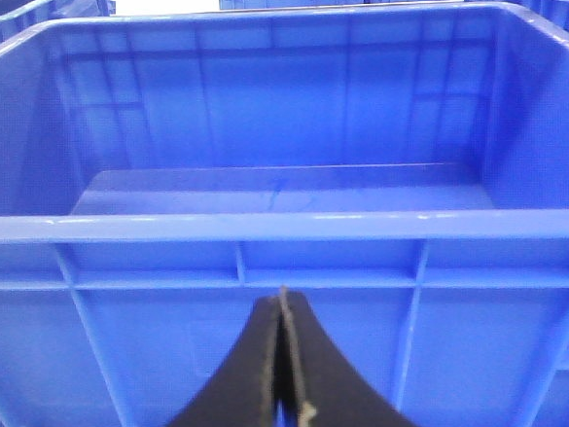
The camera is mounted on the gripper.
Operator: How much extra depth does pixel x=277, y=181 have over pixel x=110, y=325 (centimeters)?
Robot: 28.4 cm
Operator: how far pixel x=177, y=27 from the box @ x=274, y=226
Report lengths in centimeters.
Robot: 32.4 cm
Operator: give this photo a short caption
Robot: an empty blue plastic bin
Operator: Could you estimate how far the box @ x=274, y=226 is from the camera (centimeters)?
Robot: 17.3 cm
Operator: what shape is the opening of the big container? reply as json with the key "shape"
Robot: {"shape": "rectangle"}
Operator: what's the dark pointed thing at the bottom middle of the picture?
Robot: the robot's gripper
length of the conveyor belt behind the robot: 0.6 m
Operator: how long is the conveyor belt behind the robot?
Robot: 0.6 m
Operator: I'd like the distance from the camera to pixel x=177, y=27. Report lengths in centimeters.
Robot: 43.0 cm
